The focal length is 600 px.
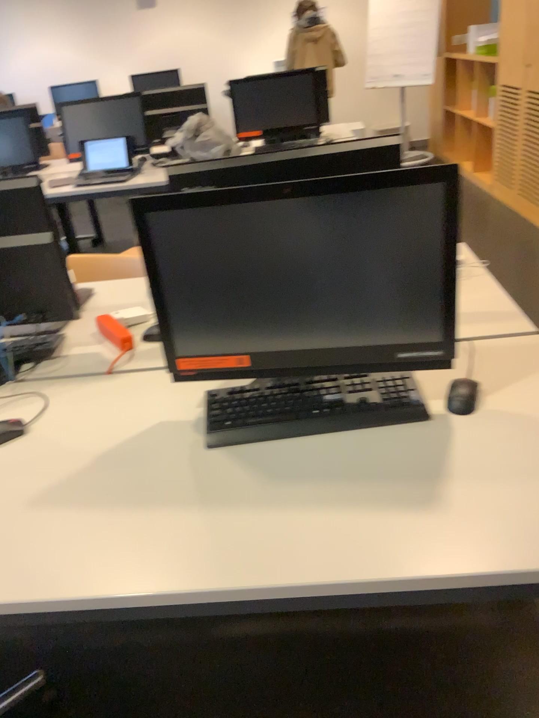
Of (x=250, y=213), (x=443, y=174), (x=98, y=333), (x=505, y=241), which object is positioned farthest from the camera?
(x=505, y=241)

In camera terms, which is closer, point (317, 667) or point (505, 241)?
point (317, 667)

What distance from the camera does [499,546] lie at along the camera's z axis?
89cm

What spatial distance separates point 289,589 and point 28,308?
1.06m

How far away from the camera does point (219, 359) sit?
1.23m

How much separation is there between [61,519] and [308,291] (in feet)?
2.00

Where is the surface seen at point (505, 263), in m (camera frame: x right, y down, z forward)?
(1.55, -0.57, 3.94)

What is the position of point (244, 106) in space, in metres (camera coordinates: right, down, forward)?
(-0.16, -1.64, 4.02)

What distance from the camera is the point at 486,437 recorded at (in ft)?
3.66

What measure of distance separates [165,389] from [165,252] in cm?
39

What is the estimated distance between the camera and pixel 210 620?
165 centimetres

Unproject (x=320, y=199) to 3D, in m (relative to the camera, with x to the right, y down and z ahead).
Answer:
(0.09, -0.27, 1.07)

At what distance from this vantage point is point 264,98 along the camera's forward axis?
3971 mm

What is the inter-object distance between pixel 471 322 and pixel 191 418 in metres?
0.76

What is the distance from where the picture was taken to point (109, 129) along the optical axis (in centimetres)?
405

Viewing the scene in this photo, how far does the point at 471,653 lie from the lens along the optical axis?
1.52 metres

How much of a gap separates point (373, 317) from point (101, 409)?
65cm

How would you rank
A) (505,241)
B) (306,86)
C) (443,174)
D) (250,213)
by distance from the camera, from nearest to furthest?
(443,174) < (250,213) < (306,86) < (505,241)

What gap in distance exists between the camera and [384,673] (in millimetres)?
1495

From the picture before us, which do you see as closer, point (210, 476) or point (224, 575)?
point (224, 575)

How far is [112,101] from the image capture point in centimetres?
402

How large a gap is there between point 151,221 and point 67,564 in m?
0.60

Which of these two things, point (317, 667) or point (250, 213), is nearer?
point (250, 213)
